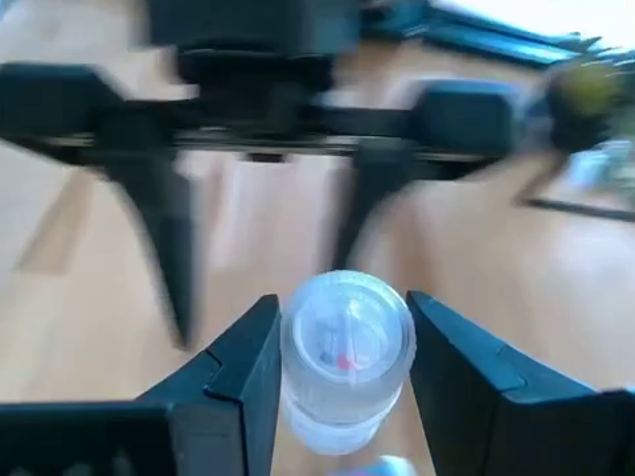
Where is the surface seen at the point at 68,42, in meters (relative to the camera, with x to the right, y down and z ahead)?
(-0.234, -0.183, 0.390)

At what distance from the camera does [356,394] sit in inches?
3.86

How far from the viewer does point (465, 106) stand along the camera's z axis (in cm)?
15.4

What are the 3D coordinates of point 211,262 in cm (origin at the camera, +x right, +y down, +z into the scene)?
(-7.7, 1.8, 30.7)

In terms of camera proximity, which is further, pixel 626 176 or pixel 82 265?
pixel 626 176

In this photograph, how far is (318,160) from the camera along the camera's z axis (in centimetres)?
38.5

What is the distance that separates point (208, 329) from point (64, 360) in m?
0.09

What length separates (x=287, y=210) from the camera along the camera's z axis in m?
0.35

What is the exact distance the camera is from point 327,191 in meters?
0.37

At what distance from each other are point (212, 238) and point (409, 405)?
18.1cm

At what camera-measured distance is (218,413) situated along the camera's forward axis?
5.2 cm

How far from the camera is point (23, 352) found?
0.25m

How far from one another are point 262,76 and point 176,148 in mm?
42

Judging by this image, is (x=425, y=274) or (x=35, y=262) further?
(x=425, y=274)

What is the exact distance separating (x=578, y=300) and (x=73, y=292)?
15.50 inches

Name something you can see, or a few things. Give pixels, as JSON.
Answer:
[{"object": "small clear pinkish-white medicine bottle", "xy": [345, 351]}]

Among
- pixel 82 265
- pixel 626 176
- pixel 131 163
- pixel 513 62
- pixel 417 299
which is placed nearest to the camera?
pixel 417 299

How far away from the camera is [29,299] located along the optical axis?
0.862ft
